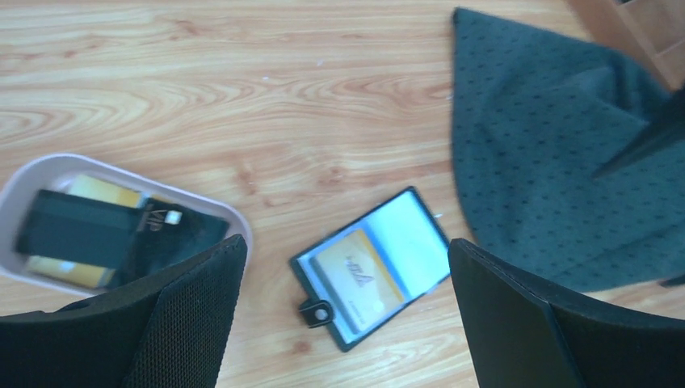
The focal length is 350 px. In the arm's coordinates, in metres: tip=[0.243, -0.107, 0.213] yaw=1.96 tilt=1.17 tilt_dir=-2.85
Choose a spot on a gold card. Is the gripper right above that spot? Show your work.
Gold card: at (348, 264)
Going straight down, the gripper lands at: (301, 272)
Offset right in the picture ≈ 0.046 m
Offset up in the picture ≈ 0.008 m
Picture right, in the arm's axes = (cos(yaw), sin(yaw)) = (cos(1.96), sin(1.96)) = (-0.379, 0.925)
Picture up, in the arm's axes = (-sin(yaw), cos(yaw)) = (-0.925, -0.379)
Move = offset right * picture right + offset up * picture up = 0.046 * (-0.379, 0.925) + 0.008 * (-0.925, -0.379) = (-0.025, 0.040) m
Target = tip + move = (0.243, -0.107) + (-0.025, 0.040) = (0.218, -0.067) m
Length of the move = sqrt((-0.025)^2 + 0.040^2) = 0.047 m
Lined up (within 0.02 m)? 0.047 >= 0.02, so no
